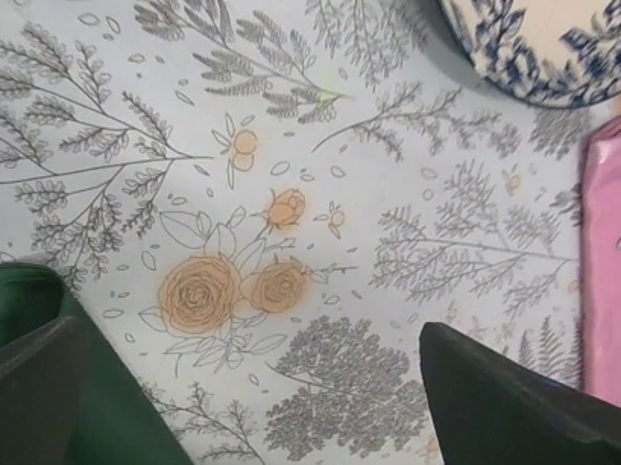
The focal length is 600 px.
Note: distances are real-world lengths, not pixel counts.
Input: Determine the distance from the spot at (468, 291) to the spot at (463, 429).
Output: 247 mm or so.
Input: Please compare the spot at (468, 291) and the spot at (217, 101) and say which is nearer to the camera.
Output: The spot at (217, 101) is nearer.
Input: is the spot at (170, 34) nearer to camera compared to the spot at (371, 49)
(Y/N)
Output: Y
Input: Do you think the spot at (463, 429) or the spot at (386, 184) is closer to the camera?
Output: The spot at (463, 429), by the look of it.
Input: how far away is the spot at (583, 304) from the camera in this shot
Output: Maybe 420 mm.
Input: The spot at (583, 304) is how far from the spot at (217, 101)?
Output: Roughly 303 mm in a straight line.
